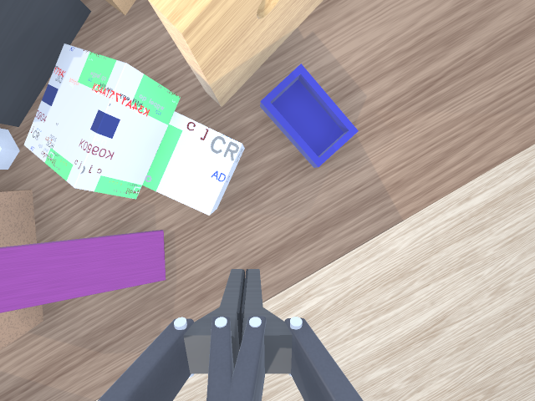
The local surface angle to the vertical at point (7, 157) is 0 degrees.
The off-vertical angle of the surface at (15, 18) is 0 degrees.
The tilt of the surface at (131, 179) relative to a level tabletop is 57 degrees.
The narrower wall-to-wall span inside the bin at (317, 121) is 38 millimetres.
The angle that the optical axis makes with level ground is 84 degrees.
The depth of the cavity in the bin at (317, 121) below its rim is 16 millimetres.
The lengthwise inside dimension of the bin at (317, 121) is 69 millimetres.
